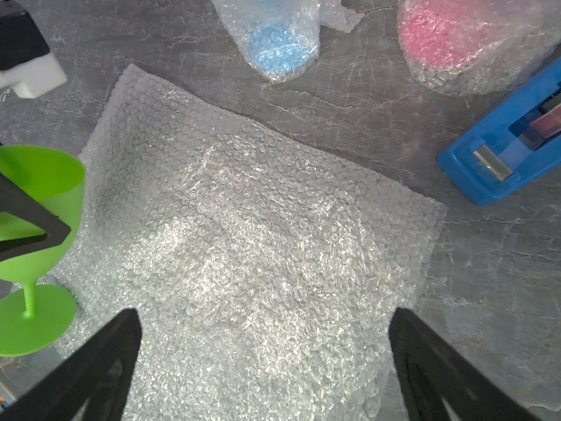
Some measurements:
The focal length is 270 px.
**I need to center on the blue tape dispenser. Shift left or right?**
Right

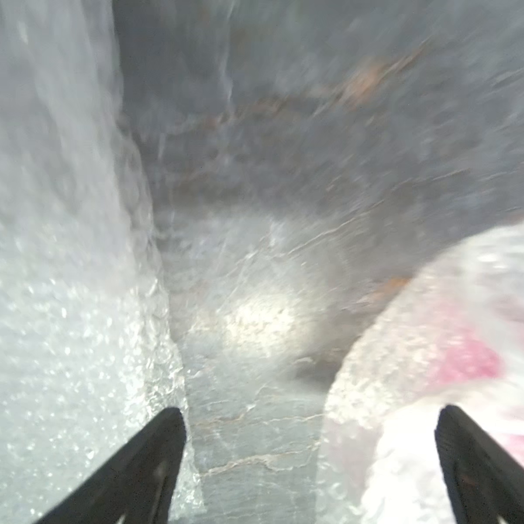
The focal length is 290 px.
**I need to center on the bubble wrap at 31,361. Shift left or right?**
Left

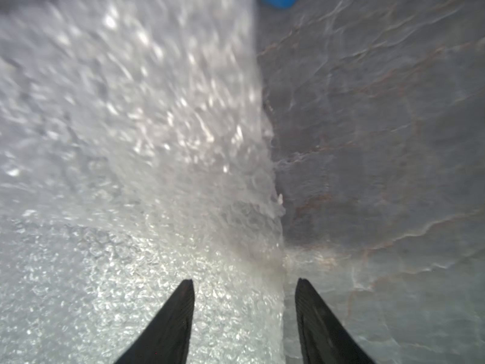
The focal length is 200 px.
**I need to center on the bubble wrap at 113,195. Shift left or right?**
Left

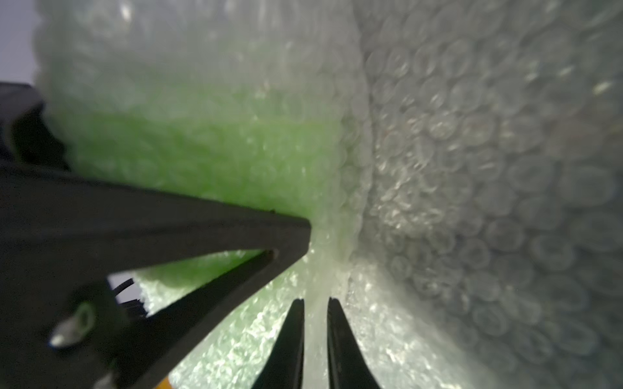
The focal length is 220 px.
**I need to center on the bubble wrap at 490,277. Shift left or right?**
Right

